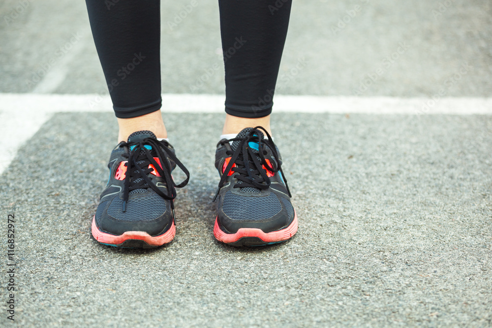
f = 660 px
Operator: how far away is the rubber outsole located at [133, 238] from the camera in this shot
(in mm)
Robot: 802
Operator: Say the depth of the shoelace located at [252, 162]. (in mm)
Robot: 869
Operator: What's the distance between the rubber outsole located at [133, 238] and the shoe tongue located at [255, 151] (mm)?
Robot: 200
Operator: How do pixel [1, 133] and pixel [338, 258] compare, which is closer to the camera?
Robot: pixel [338, 258]
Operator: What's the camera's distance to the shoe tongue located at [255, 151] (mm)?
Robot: 878
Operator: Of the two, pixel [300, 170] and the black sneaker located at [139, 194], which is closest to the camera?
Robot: black sneaker located at [139, 194]
